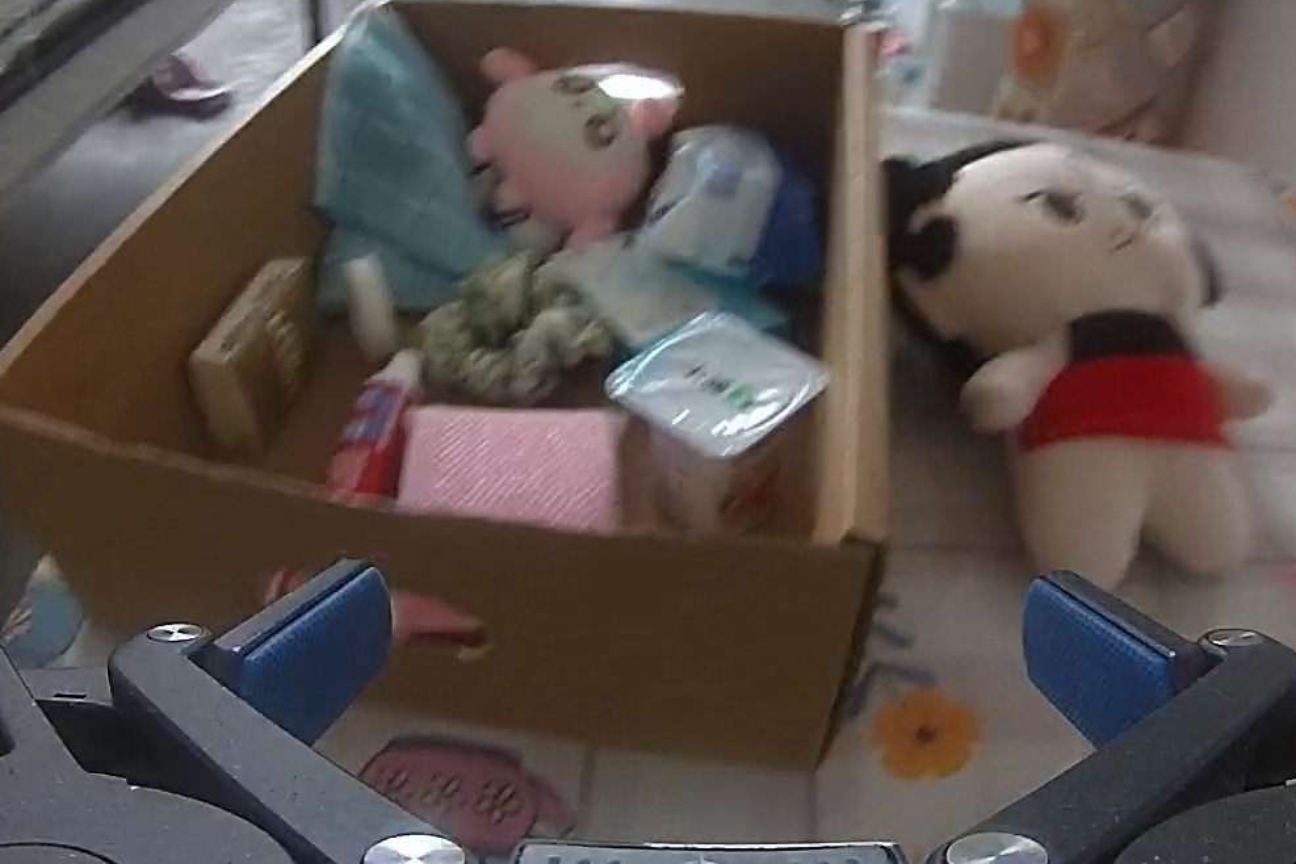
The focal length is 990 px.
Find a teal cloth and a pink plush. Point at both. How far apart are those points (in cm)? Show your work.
Teal cloth: at (393, 192), depth ≈ 46.7 cm
Pink plush: at (561, 145), depth ≈ 48.0 cm
Offset across the image ≈ 8.6 cm
Depth offset = 48.0 − 46.7 = 1.3 cm
Total distance = √(offset across the image² + depth offset²) = √(8.6² + 1.3²) = 8.7 cm
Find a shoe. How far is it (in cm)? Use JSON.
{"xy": [181, 92], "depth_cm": 143.6}
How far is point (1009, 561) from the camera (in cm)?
35.2
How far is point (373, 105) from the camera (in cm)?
46.2
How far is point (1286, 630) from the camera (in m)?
0.324
